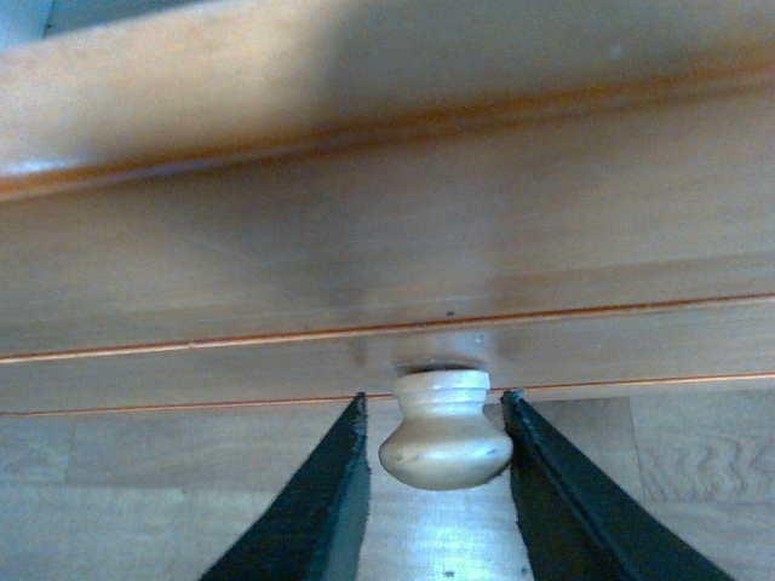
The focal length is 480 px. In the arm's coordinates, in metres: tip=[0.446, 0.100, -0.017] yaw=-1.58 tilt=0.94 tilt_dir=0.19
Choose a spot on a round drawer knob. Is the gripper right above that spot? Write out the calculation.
Round drawer knob: at (443, 432)
Spot straight below the gripper: (426, 404)
Gap right in the picture ≈ 0.005 m
Gap up in the picture ≈ -0.007 m
Picture right, in the arm's axes = (cos(yaw), sin(yaw)) = (cos(-1.58), sin(-1.58)) = (-0.009, -1.000)
Picture up, in the arm's axes = (-sin(yaw), cos(yaw)) = (1.000, -0.009)
Move = gap right · picture right + gap up · picture up = 0.005 · (-0.009, -1.000) + (-0.007) · (1.000, -0.009) = (-0.007, -0.005) m
Goal = tip + move = (0.446, 0.100) + (-0.007, -0.005) = (0.439, 0.095) m
Distance to move = √((-0.007)² + (-0.005)²) = 0.009 m
Lined up (within 0.02 m)? 0.009 < 0.02, so yes
